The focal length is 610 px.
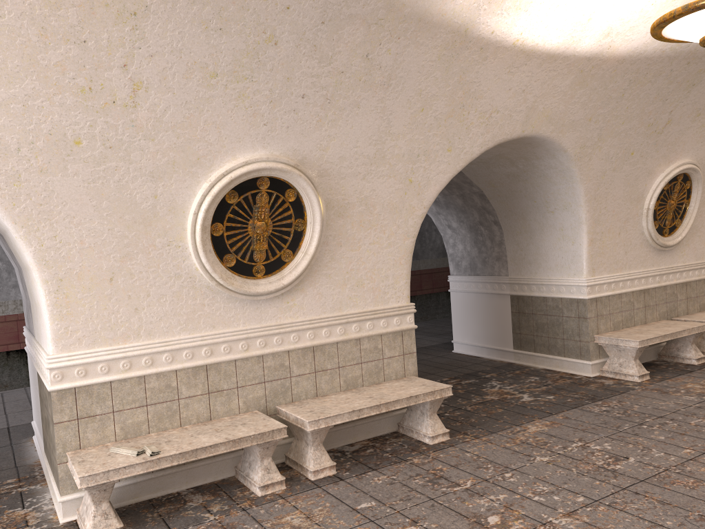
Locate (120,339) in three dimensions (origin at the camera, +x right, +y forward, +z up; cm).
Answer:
(-178, 469, -57)

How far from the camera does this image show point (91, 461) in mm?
4238

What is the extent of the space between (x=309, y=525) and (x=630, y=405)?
3.85 metres

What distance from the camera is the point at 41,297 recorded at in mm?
4392

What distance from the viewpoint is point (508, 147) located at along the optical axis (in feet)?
22.7

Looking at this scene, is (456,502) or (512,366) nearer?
(456,502)

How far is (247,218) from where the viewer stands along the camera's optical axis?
558 centimetres

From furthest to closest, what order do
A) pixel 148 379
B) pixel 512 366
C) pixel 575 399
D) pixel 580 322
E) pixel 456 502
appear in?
1. pixel 512 366
2. pixel 580 322
3. pixel 575 399
4. pixel 148 379
5. pixel 456 502

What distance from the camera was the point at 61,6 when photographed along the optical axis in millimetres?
3552

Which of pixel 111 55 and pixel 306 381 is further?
pixel 306 381

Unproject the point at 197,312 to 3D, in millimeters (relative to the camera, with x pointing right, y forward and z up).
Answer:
(-1265, 4996, -392)

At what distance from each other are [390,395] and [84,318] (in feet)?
8.59

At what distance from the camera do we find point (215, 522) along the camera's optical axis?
4292mm

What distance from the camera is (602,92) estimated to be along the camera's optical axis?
6.35 metres

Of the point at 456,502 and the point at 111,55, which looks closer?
the point at 111,55

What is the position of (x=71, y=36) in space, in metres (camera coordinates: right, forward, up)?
(-1.70, 3.71, 1.38)

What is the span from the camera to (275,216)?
5614 millimetres

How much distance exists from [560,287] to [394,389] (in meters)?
3.33

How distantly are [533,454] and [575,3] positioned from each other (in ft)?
12.4

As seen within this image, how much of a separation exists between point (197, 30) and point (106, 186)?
50.6 inches

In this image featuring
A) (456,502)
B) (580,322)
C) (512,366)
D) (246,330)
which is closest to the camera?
(456,502)

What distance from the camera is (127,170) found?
441cm

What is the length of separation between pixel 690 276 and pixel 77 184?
26.8ft
